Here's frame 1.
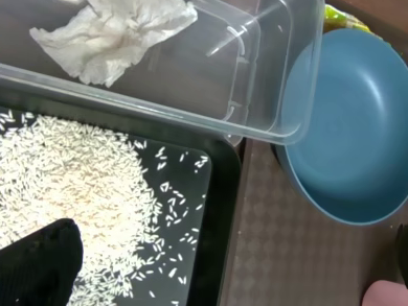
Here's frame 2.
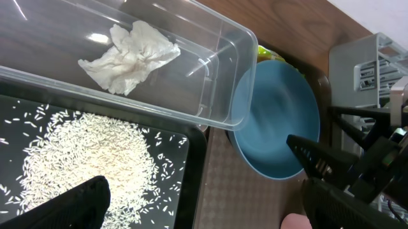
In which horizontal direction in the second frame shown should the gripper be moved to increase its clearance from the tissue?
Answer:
Right
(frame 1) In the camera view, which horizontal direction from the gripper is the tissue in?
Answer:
Left
